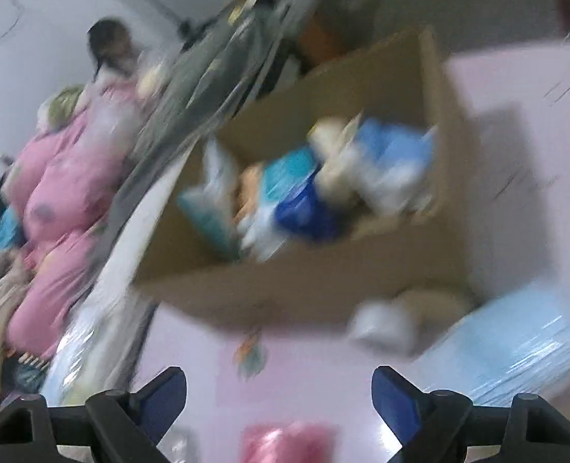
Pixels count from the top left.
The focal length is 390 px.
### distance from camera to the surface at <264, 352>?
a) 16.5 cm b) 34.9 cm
b) 34.9 cm

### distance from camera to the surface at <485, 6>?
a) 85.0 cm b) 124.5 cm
b) 124.5 cm

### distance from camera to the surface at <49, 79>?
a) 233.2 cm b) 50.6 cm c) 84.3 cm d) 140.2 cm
a) 233.2 cm

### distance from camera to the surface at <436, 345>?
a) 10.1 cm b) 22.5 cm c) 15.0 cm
b) 22.5 cm

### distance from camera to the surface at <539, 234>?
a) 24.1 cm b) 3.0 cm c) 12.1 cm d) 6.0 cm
a) 24.1 cm

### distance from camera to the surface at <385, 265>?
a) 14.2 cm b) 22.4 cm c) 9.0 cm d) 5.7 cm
b) 22.4 cm

